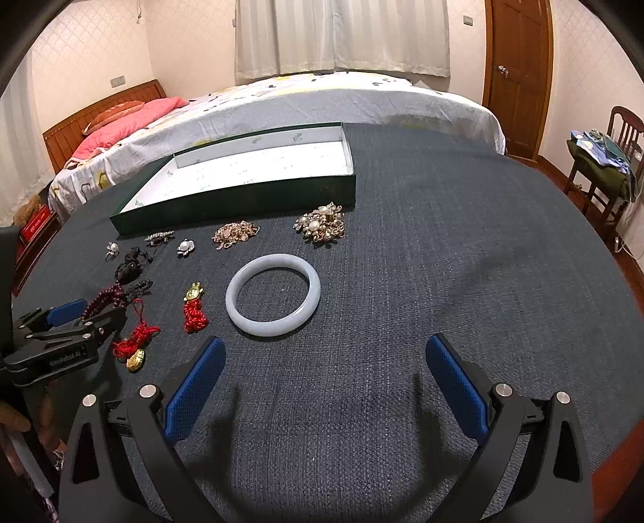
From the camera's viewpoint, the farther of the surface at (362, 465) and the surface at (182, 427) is the surface at (362, 465).
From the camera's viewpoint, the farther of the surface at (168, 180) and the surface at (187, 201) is the surface at (168, 180).
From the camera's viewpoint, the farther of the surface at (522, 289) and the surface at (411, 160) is the surface at (411, 160).
